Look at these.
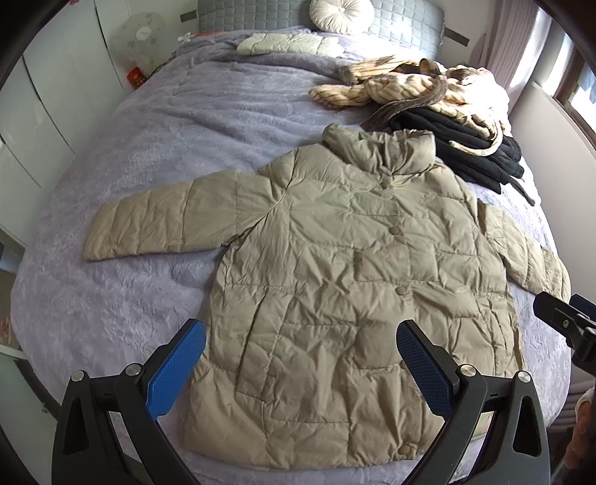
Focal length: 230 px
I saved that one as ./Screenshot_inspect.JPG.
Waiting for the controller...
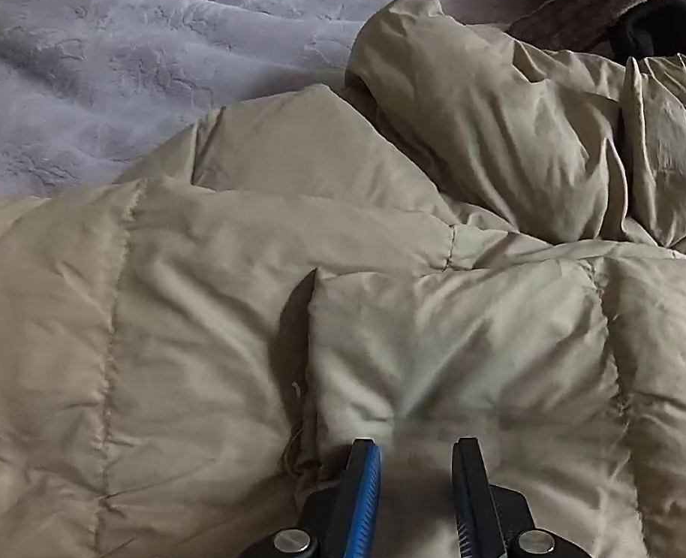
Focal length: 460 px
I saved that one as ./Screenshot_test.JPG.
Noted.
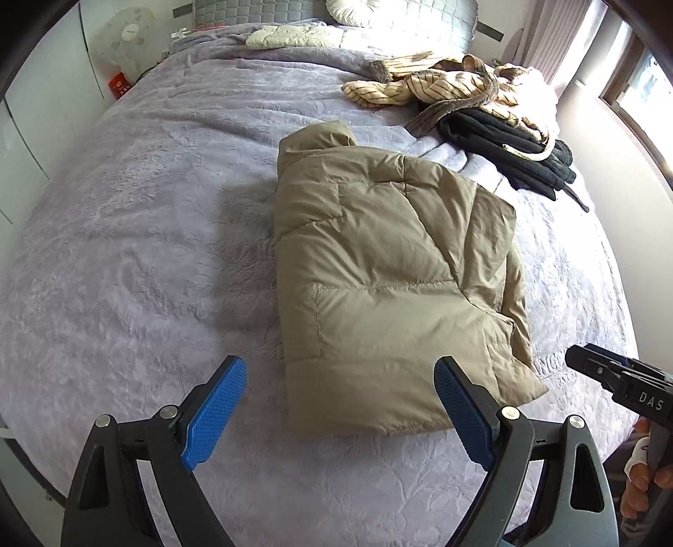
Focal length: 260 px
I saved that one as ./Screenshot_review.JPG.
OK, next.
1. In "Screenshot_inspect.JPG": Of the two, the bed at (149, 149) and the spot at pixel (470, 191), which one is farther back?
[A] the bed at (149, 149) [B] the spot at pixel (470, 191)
[A]
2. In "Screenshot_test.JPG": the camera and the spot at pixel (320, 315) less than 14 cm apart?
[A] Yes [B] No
[A]
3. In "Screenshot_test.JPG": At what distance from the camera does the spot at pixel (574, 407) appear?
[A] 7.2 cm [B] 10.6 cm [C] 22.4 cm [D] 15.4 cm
[B]
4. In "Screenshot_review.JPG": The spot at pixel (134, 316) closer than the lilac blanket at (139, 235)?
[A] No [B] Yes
[B]
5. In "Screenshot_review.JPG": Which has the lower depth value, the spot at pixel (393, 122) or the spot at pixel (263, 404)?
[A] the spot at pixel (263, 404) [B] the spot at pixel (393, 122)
[A]
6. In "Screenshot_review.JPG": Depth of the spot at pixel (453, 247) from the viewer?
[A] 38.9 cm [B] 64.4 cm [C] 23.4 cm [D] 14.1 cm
[C]
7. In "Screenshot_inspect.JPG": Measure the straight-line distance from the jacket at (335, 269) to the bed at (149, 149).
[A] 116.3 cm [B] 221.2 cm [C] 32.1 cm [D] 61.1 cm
[D]
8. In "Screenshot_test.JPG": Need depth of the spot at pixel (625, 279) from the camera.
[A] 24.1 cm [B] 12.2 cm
[B]
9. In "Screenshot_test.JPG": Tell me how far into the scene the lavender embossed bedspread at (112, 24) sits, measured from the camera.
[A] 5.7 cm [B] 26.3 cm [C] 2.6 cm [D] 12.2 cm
[B]
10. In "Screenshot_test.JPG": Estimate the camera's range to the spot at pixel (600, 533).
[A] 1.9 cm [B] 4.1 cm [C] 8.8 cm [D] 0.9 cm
[C]
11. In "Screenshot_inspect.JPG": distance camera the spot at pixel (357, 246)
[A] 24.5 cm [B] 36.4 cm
[B]
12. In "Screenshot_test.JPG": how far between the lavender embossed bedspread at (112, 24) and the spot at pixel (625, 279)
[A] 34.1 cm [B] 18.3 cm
[A]
